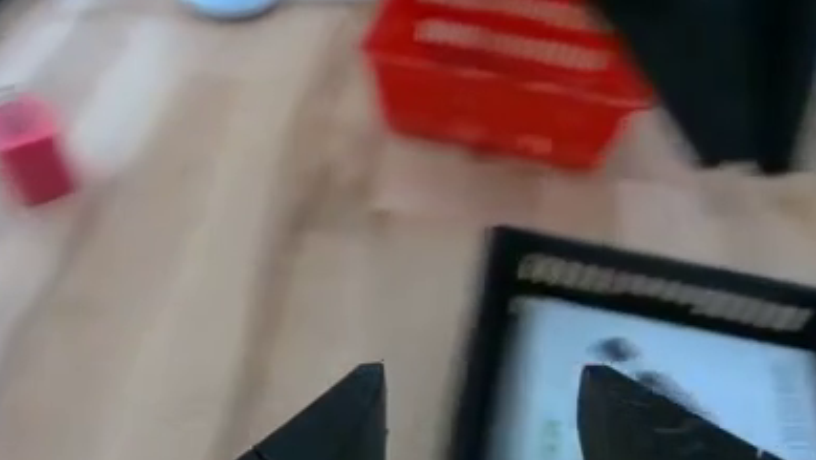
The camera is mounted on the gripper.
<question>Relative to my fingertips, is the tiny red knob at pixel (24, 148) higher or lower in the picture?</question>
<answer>Higher</answer>
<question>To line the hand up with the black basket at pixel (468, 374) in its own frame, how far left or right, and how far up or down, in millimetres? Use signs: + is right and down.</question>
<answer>[6, 62]</answer>
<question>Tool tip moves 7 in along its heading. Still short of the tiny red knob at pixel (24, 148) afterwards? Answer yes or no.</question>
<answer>Yes</answer>
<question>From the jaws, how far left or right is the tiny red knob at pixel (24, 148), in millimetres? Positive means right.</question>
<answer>-200</answer>
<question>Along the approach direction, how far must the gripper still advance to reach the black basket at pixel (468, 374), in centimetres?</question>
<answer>12.3</answer>
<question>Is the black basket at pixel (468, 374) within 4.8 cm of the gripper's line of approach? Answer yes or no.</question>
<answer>No</answer>
